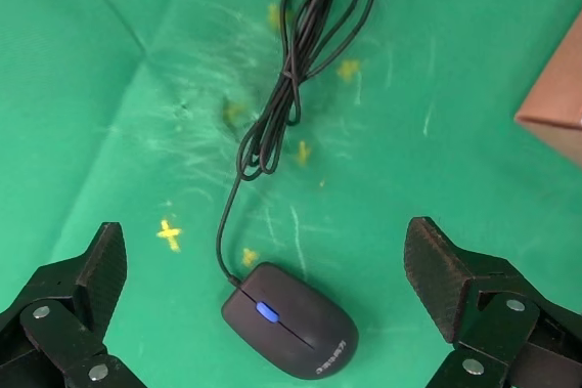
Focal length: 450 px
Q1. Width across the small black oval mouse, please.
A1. Around 6.0 centimeters

